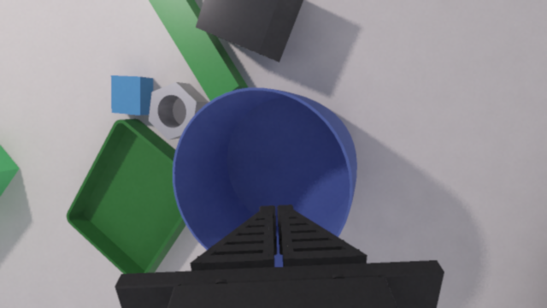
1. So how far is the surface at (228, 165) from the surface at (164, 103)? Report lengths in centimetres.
approx. 7.0 centimetres
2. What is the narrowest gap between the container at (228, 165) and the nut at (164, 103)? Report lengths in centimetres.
approx. 2.4 centimetres
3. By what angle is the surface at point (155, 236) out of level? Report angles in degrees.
approx. 0°
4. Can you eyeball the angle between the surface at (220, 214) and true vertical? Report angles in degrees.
approx. 2°
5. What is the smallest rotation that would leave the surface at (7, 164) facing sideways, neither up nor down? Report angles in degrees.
approx. 0°
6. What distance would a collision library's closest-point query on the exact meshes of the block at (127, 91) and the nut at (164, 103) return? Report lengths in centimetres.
approx. 1.1 centimetres
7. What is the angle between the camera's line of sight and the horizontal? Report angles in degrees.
approx. 71°
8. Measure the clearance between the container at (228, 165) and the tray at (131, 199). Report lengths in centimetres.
approx. 1.9 centimetres
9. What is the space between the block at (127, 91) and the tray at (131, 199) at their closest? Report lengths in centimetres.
approx. 0.4 centimetres
